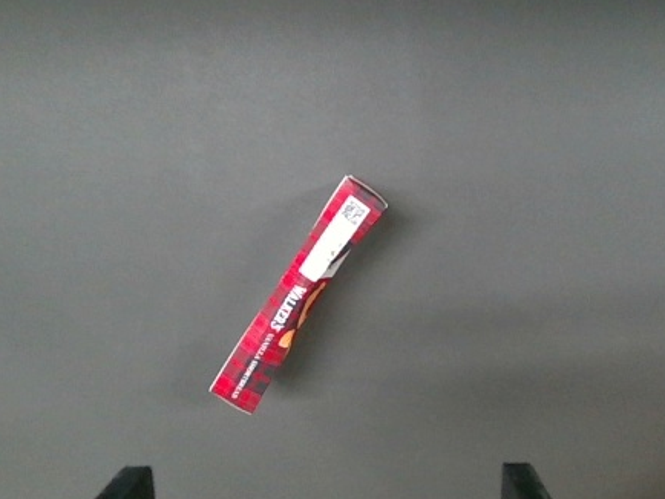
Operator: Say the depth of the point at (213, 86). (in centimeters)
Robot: 55.0
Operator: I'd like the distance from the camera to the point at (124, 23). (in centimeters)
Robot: 54.9
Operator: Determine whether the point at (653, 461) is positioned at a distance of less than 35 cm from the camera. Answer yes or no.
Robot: No
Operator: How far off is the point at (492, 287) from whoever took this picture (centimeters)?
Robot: 55.7
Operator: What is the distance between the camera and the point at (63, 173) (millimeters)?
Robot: 568
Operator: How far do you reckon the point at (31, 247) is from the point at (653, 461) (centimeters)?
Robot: 64.6
